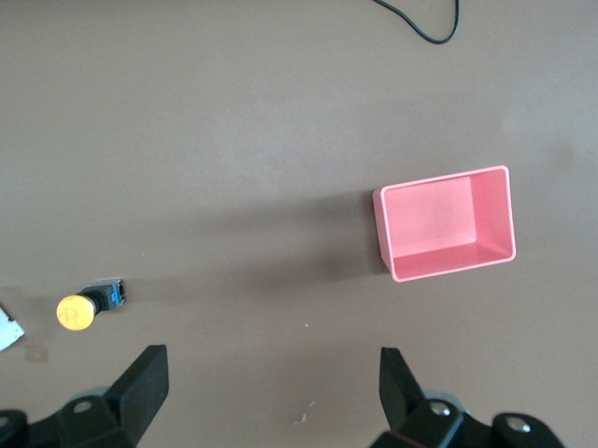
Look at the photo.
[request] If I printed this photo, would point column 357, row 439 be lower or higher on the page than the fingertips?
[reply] Point column 357, row 439 is lower in the photo.
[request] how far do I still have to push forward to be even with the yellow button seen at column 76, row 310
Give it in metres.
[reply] Approximately 0.214 metres.
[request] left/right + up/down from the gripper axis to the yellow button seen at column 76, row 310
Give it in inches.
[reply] Shift 8.9 inches left and 2.2 inches down.
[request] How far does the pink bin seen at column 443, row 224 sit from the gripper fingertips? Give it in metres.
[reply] The gap is 0.368 metres.
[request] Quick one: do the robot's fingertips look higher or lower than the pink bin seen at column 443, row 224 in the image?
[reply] The robot's fingertips are lower in the image.
